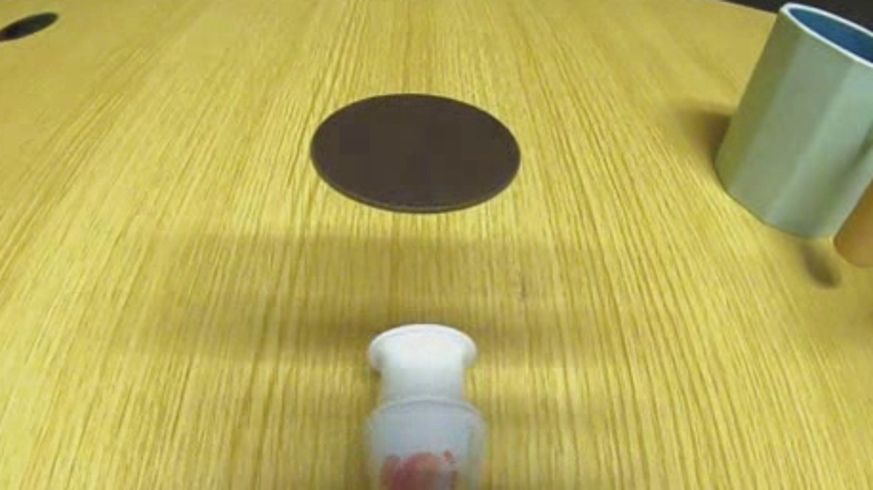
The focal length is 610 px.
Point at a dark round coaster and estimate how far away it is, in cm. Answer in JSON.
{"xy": [412, 153], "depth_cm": 29.7}
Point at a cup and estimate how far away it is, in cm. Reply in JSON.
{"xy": [811, 122], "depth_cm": 22.9}
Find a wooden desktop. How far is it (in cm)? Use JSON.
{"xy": [14, 368], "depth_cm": 20.2}
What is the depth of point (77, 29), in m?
0.40
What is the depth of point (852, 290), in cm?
25.9
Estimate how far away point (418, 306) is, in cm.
23.5
